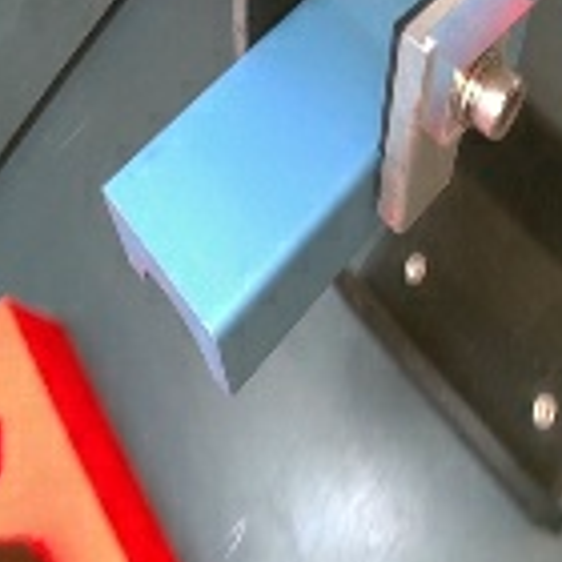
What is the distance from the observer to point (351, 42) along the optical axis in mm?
156

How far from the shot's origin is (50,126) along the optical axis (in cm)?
39.6

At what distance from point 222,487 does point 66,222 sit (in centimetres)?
15.5

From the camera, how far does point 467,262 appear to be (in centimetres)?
30.3

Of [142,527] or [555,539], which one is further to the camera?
[142,527]

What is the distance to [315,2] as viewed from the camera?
0.532 feet

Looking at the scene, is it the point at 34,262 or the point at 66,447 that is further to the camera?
the point at 34,262

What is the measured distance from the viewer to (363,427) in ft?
1.016

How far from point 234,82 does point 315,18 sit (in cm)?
2.6

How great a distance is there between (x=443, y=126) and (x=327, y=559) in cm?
22.0

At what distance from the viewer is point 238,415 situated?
328 millimetres

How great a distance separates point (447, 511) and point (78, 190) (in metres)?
0.250

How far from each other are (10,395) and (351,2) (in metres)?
0.230

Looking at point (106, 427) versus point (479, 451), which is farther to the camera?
point (106, 427)

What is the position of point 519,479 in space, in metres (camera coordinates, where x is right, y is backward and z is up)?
(0.087, -0.227, -0.054)

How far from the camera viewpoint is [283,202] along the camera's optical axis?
0.452 ft

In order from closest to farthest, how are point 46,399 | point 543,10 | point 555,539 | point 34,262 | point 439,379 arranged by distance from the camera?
point 439,379 → point 555,539 → point 46,399 → point 543,10 → point 34,262

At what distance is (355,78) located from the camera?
5.94 inches

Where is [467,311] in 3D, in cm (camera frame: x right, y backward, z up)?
(8.9, -29.9, -1.1)

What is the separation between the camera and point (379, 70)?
0.152 meters

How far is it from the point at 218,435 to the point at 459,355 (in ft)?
0.411

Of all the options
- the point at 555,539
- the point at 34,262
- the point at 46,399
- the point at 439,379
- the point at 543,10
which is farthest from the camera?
the point at 34,262

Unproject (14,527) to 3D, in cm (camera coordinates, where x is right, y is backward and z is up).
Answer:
(-12.3, -29.4, -8.5)
